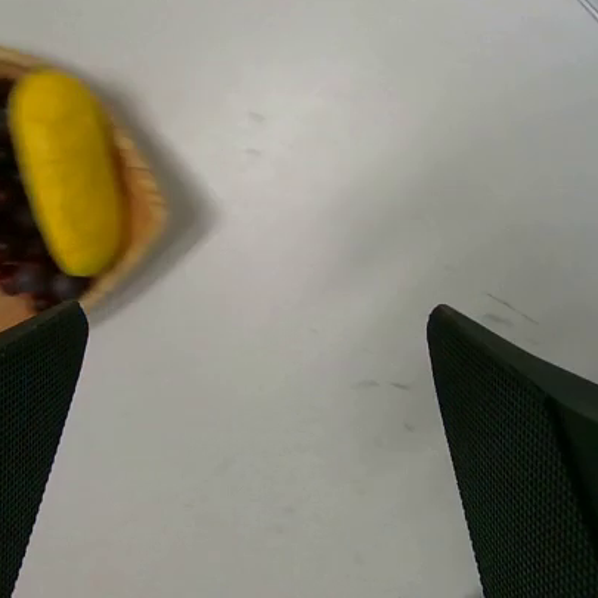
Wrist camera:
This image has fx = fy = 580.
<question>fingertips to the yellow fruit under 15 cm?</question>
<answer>nope</answer>
